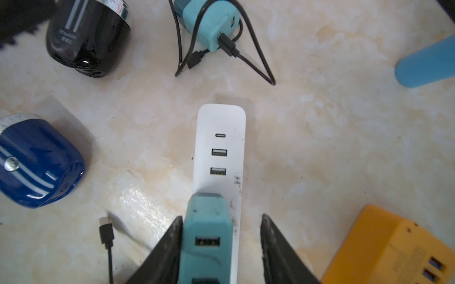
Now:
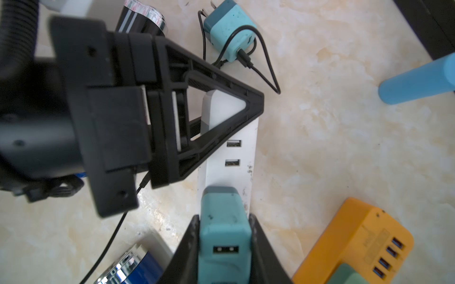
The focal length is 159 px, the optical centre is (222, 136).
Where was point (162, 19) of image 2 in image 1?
[124, 5]
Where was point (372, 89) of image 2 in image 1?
[387, 70]
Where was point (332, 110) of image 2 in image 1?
[340, 100]
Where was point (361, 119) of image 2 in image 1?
[376, 108]
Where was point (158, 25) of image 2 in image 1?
[119, 12]
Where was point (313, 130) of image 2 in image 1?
[318, 126]
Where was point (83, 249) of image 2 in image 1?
out of view
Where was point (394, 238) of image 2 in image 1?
[431, 258]
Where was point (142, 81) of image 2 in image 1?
moved
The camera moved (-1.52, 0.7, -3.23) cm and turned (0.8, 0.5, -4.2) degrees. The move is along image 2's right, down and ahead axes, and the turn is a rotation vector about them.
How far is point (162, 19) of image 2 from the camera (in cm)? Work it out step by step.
Same point in image 1: (124, 5)
Lens distortion: small, but non-square pixels can throw off triangulation
Depth ≈ 17.2 cm
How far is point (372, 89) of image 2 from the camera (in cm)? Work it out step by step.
Same point in image 1: (387, 70)
Lens distortion: small, but non-square pixels can throw off triangulation
Depth ≈ 19.3 cm
